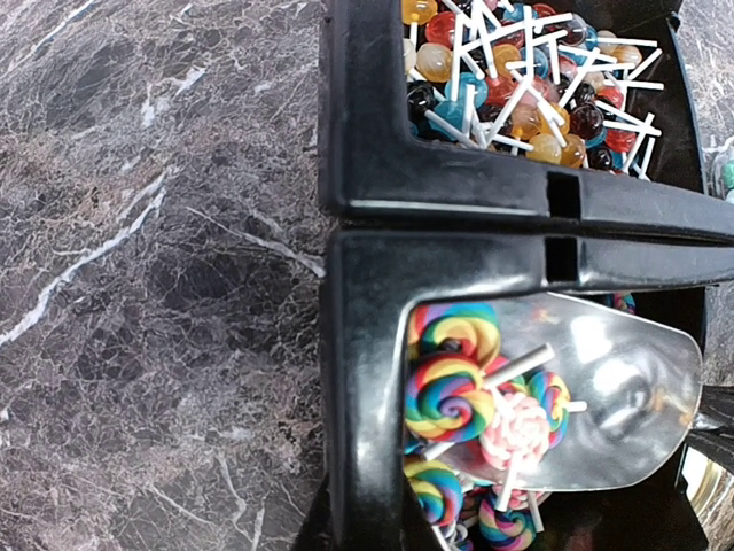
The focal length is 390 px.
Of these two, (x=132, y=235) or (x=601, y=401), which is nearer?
(x=601, y=401)

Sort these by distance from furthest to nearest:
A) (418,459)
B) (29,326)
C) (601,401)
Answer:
(29,326) → (601,401) → (418,459)

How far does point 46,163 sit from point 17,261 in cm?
5.7

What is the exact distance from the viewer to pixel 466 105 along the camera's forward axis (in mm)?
121

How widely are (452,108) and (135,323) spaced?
165 mm

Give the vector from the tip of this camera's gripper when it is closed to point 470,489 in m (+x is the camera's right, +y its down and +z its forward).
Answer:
(0.039, 0.023, 0.033)

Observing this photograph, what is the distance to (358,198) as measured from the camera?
1.88 inches

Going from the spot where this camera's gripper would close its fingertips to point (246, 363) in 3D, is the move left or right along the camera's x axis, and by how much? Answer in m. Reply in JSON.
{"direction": "left", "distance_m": 0.052}

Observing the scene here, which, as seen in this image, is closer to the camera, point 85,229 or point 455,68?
point 455,68

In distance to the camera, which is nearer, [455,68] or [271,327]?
[455,68]

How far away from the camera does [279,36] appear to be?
0.605 ft

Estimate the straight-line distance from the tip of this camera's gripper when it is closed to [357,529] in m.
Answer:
0.043

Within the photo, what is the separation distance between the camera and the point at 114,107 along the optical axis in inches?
6.87

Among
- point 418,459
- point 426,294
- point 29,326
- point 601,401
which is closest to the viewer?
point 426,294

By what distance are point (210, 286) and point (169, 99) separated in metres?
0.103

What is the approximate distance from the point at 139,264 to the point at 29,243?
7.8cm

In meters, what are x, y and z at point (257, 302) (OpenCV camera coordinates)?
(-0.045, 0.011, 0.172)

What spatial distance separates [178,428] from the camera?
0.539 ft

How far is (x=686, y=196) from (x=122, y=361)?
21.8 centimetres

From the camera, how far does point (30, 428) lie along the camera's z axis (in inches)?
6.13

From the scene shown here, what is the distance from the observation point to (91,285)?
0.546 feet

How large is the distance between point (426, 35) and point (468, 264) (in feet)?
0.378

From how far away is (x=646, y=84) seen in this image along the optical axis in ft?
0.443

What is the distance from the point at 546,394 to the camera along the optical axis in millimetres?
115

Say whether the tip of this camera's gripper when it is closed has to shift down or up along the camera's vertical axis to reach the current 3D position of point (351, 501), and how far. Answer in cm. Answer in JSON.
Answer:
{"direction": "up", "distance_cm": 2.1}

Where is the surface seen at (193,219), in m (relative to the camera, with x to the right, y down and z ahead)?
(-0.077, -0.027, 0.173)

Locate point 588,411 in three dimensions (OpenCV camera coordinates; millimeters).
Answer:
(85, 50, 122)
